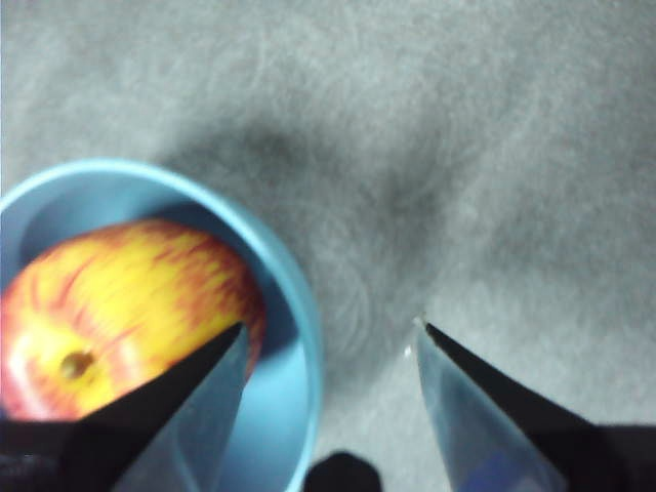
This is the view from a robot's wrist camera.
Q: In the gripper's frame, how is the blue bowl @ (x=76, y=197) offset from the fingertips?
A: left 7.8cm, up 3.5cm and forward 2.0cm
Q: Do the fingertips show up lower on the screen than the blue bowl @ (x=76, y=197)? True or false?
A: true
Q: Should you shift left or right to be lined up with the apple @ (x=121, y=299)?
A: left
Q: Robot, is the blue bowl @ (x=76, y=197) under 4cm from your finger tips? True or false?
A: false
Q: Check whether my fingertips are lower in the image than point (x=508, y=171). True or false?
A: true
